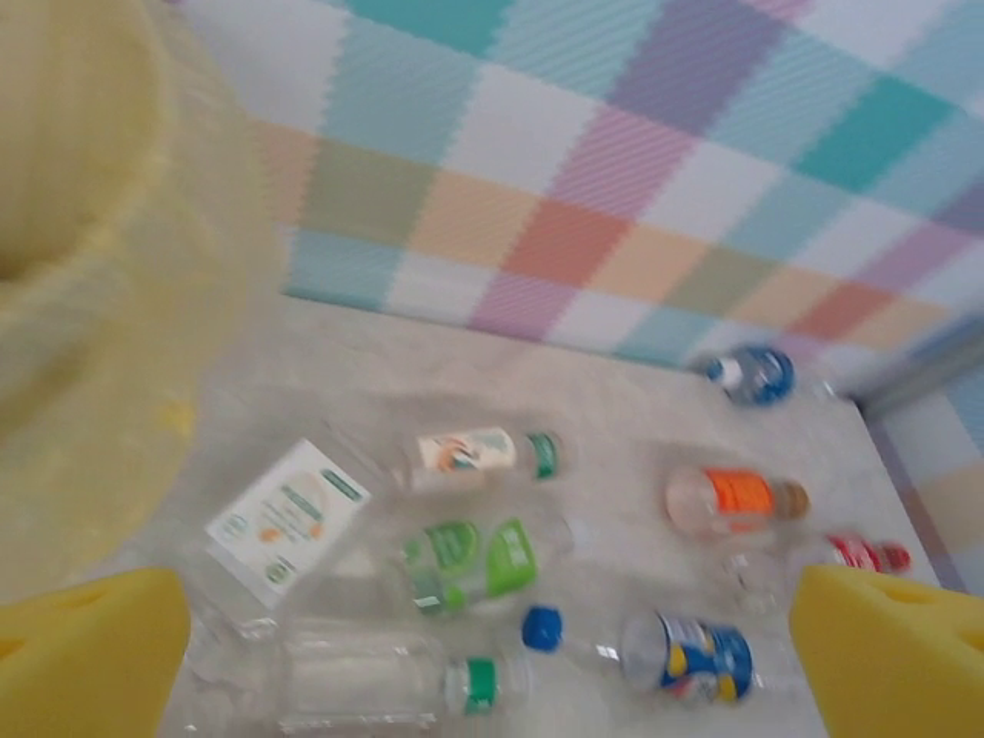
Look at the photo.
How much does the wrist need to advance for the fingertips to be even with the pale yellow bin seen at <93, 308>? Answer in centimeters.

Something like 8.2 cm.

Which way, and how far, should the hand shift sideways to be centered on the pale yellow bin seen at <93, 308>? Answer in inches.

From here, 4.1 in to the left.

